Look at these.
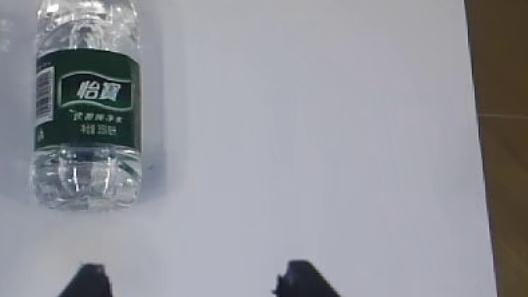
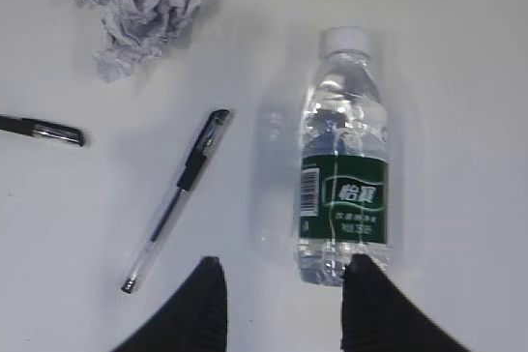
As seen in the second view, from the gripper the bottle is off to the right.
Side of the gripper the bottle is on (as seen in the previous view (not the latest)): left
